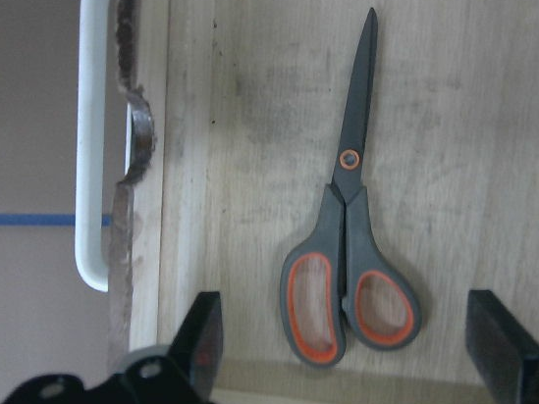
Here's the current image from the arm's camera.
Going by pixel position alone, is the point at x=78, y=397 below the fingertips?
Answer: yes
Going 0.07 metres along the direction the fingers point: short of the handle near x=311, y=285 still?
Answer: yes
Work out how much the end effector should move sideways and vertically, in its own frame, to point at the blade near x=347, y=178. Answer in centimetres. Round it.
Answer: right 1 centimetre, up 5 centimetres
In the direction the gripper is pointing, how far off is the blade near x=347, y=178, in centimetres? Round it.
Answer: 9 centimetres
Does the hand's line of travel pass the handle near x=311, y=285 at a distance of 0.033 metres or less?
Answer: yes
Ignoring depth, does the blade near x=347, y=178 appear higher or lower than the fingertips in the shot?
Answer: higher
